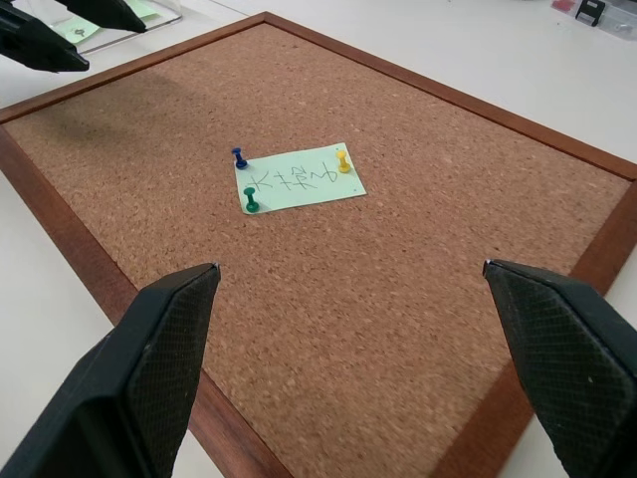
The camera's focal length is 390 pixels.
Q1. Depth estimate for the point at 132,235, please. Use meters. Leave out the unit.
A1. 0.218

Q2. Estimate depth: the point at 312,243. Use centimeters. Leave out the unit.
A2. 21.3

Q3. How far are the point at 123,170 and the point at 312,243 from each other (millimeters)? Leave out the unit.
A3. 139

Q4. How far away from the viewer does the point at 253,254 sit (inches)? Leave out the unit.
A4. 8.2

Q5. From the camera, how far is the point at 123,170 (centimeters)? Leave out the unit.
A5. 25.4

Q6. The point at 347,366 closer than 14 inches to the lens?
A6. Yes.

